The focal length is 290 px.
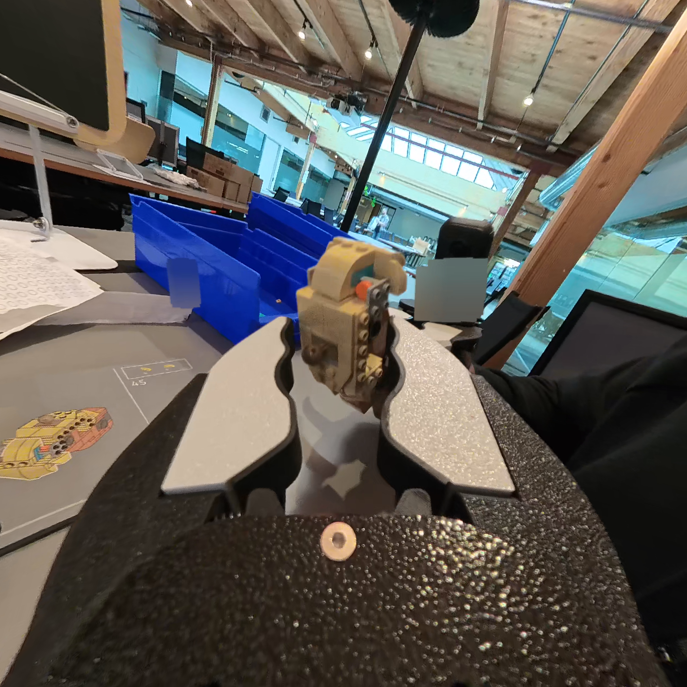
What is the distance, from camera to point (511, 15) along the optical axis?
121.41 inches

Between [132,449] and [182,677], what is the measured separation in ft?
0.15

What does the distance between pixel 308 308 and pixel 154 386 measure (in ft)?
0.67

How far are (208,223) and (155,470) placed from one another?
55.6cm

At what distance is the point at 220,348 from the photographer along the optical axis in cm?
34.6

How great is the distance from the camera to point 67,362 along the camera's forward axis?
0.24m

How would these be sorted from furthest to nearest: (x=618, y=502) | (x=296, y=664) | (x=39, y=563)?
(x=618, y=502) → (x=39, y=563) → (x=296, y=664)

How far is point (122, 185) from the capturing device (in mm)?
1527

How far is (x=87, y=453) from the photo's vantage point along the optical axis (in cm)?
18.2

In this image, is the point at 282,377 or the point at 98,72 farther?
the point at 98,72

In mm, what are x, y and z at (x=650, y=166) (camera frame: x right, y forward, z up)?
(4074, 3876, 2363)

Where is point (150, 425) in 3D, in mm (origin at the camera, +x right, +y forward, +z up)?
(-50, 74, -21)

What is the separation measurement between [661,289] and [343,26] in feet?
18.58

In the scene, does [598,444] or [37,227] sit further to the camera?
[37,227]

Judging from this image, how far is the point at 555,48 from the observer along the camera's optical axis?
10.645 ft

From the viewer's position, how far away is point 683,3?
2.19 m

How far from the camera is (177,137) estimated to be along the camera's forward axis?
242.9cm
